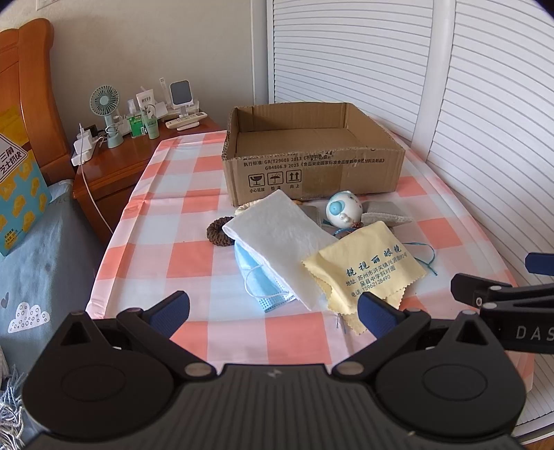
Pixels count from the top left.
(1) The box located at column 312, row 152 nearer to the lens than the white cloth located at column 277, row 235?
Solution: no
(2) Can you tell how much farther the camera is from the round toy located at column 343, row 209 than from the yellow cloth located at column 367, row 267? Reply in plain English.
Solution: 4.6cm, approximately.
(3) i need the depth for the blue mask located at column 263, row 277
Reply in plain English.
Solution: The camera is 25.2cm from the blue mask located at column 263, row 277.
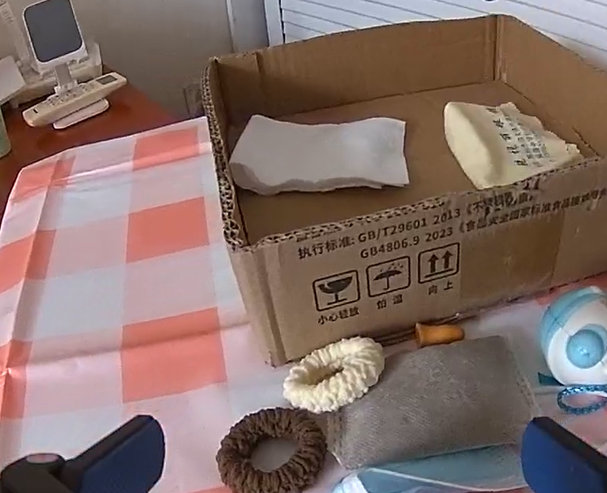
(4) The brown scrunchie located at column 273, row 455 nearer to the lens than the yellow cloth located at column 509, row 144?
Solution: yes
(5) Can you tell how much farther the camera is from the checked tablecloth located at column 97, row 259 than from the round blue doll located at column 589, row 342? Reply in plain English.
Solution: 14.6cm, approximately.
(6) i need the depth for the cardboard box located at column 462, row 243
Reply in plain English.
Solution: The camera is 26.0cm from the cardboard box located at column 462, row 243.
